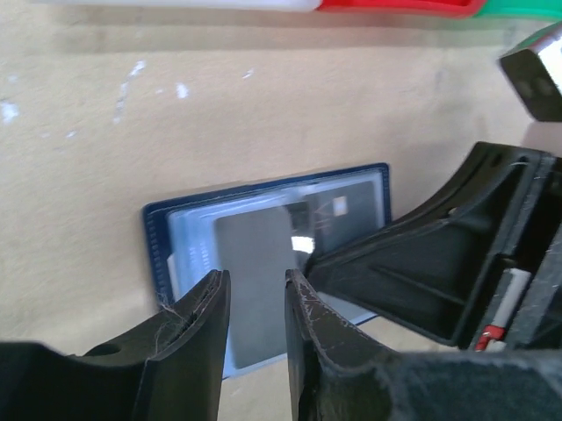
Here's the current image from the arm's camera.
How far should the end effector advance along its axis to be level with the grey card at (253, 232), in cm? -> ~4.6 centimeters
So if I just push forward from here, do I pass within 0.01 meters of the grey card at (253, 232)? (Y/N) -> N
